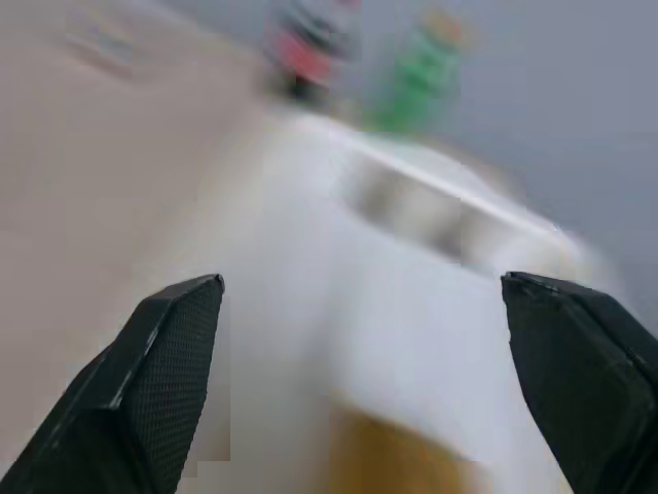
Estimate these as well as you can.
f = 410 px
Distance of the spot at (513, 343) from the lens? 9.5 cm
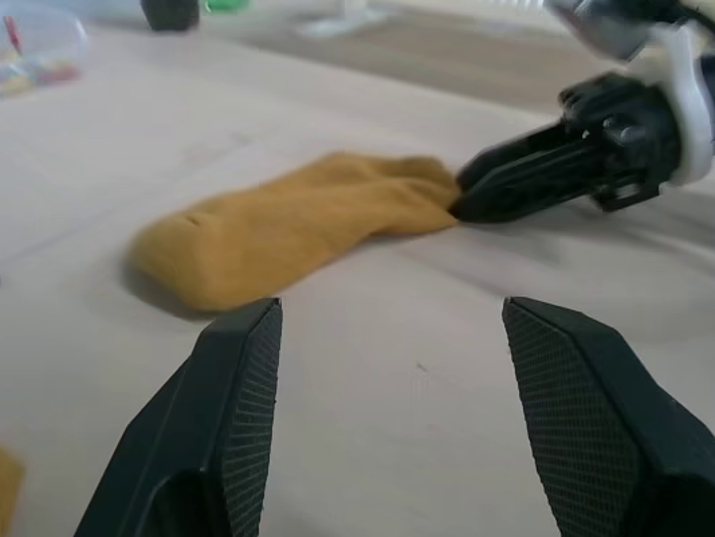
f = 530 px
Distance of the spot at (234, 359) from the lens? 7.2 cm
